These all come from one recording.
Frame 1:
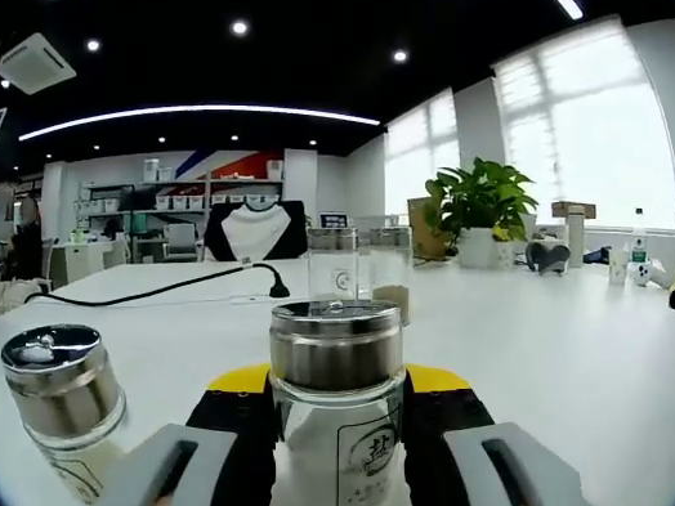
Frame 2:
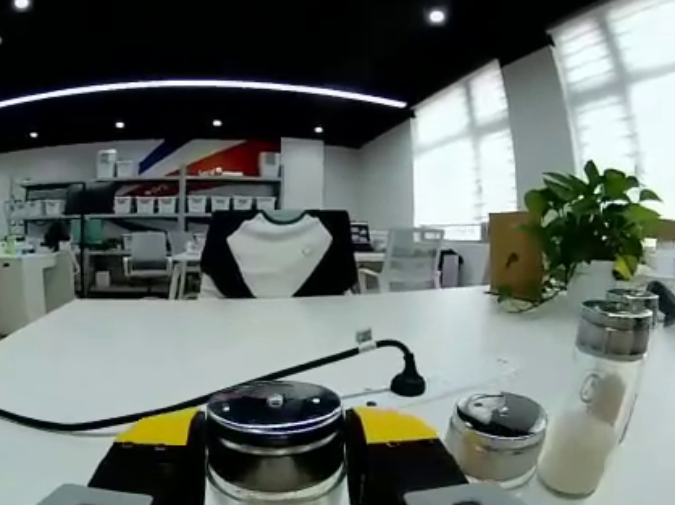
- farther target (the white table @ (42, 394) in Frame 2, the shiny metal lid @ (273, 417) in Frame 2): The white table
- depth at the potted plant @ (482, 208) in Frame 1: 29 in
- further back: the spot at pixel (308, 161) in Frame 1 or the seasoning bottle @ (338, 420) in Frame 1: The spot at pixel (308, 161) in Frame 1
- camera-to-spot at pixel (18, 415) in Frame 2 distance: 6 in
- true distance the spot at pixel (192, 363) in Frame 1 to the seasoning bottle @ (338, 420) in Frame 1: 8 in
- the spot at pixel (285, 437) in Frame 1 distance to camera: 3 in
